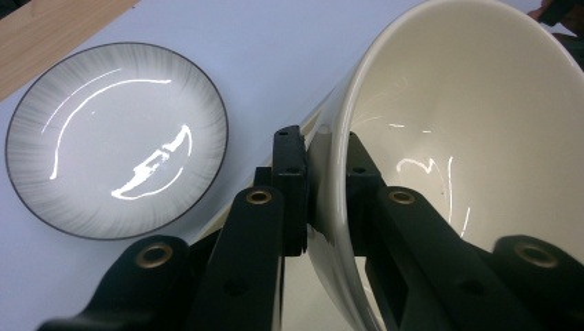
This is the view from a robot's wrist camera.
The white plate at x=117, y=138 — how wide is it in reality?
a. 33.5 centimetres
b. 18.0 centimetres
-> b.
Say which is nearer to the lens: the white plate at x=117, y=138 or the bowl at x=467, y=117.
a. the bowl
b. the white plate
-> a.
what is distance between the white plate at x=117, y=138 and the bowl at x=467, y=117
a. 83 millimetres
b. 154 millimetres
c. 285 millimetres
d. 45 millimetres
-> c.
